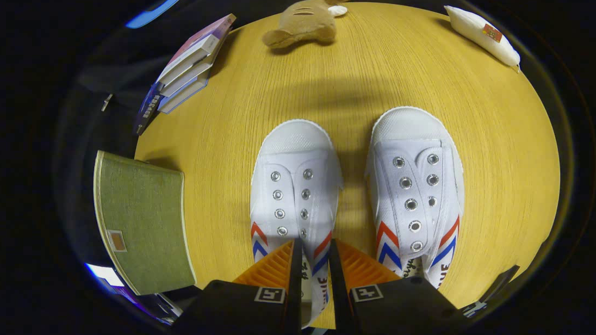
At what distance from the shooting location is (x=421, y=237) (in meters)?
0.098

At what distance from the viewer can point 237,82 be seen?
0.892ft

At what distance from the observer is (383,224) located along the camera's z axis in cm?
11.3

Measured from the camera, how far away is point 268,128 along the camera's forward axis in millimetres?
219

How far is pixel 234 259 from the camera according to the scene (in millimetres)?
210

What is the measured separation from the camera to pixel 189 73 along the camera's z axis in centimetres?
26.8

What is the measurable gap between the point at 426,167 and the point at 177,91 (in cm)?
47.5

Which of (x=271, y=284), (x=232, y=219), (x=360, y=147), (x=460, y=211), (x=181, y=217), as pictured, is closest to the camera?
(x=271, y=284)

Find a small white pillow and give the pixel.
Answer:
[482,33]

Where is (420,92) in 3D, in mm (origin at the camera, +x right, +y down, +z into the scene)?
(138, -101, 152)

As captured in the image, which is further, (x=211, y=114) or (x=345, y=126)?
(x=211, y=114)

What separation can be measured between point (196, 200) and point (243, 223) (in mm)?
111

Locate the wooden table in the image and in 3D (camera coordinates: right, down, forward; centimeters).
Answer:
[245, 104], at (-8.1, -10.9, 24.7)

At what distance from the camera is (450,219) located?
0.316ft

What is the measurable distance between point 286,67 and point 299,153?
0.180 metres

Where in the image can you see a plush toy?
(305, 22)

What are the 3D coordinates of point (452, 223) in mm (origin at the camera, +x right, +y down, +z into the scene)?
(121, 52, 95)

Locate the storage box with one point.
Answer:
[142,223]

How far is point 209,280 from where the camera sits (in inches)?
8.91

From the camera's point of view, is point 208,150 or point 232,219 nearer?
point 232,219

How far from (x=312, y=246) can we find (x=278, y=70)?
0.892ft
